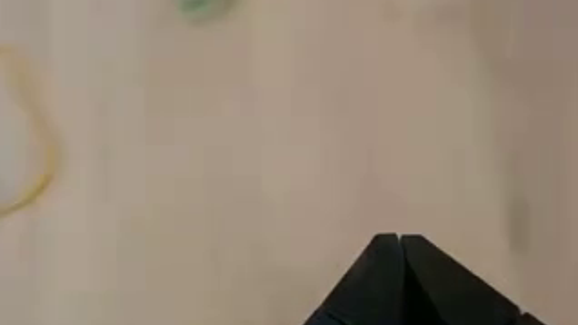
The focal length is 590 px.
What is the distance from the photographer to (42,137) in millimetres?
260

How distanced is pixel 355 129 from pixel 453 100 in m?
0.041

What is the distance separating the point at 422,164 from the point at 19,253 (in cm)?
16.9

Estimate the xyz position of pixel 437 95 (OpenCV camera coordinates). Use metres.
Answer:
(0.060, -0.027, 0.235)

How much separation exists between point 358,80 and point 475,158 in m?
0.057

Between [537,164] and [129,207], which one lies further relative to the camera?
[129,207]

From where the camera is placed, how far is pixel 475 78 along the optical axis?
0.767 ft

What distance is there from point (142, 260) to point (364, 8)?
13.9cm

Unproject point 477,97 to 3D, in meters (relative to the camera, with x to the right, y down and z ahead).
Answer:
(0.076, -0.026, 0.232)

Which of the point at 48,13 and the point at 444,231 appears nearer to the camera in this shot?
the point at 444,231

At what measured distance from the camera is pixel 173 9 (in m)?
0.262

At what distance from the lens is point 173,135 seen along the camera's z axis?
250mm

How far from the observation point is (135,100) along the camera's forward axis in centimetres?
25.6

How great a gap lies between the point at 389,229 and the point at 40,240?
14.3cm

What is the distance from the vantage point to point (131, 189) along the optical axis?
0.248 m

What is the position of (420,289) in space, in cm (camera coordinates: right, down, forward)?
(1.8, 1.8, 8.1)

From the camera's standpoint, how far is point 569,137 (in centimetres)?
22.3

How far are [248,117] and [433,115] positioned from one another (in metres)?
0.076

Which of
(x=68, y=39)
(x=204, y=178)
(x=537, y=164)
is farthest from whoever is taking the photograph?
(x=68, y=39)

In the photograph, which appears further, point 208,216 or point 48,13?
point 48,13

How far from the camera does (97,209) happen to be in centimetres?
24.8

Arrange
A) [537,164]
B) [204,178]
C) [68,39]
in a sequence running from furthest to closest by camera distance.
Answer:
[68,39] → [204,178] → [537,164]

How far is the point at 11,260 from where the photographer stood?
250 mm
